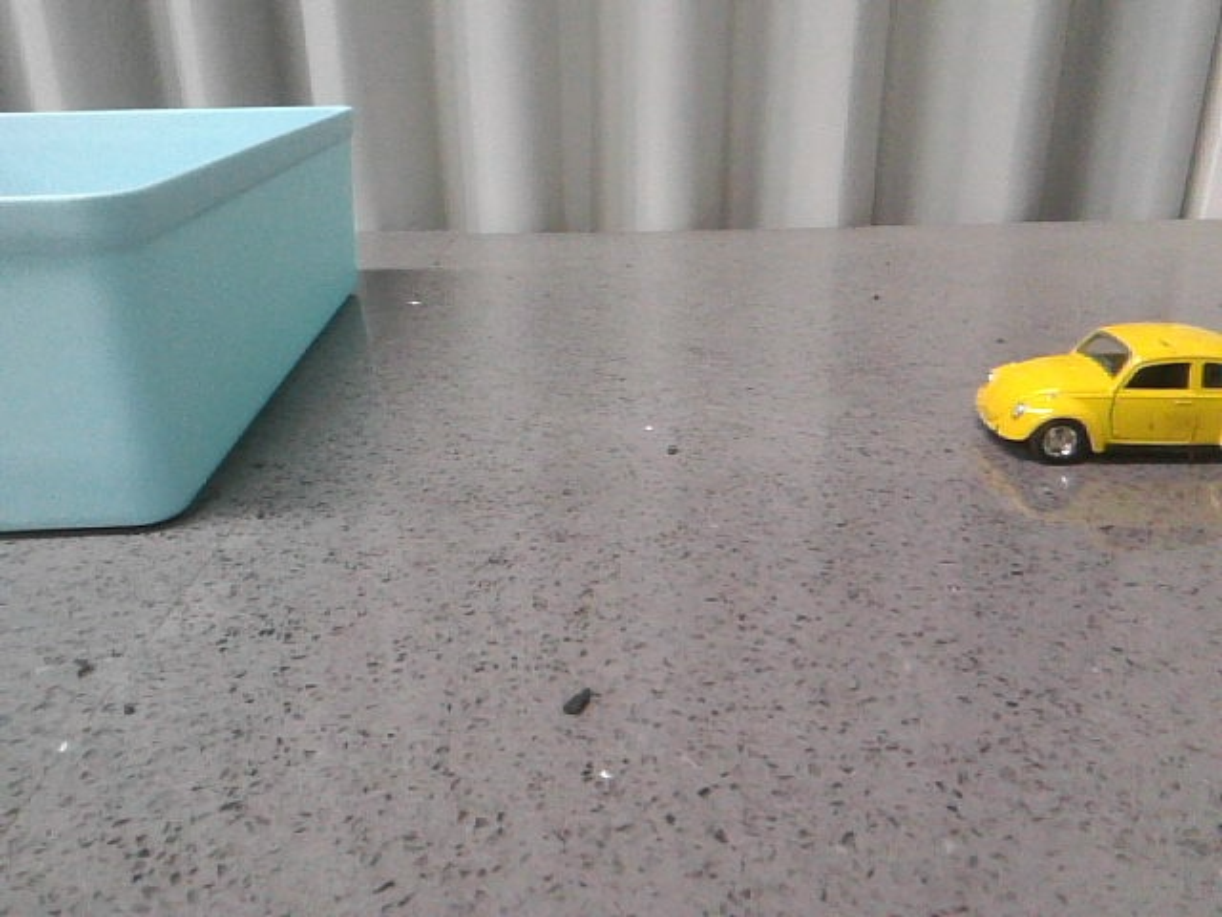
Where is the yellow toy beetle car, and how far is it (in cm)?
(1121, 383), 31.5 cm
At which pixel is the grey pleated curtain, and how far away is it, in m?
(470, 115), 0.710 m
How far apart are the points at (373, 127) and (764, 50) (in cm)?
30.9
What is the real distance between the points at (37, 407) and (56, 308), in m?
0.032
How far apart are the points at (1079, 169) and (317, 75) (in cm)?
60.2
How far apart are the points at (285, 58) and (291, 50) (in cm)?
0.8
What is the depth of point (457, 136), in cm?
74.3
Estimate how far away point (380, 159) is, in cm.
72.9
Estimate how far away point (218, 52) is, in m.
0.691
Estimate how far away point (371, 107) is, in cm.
71.1
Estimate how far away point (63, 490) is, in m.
0.278
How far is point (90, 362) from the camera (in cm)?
26.1
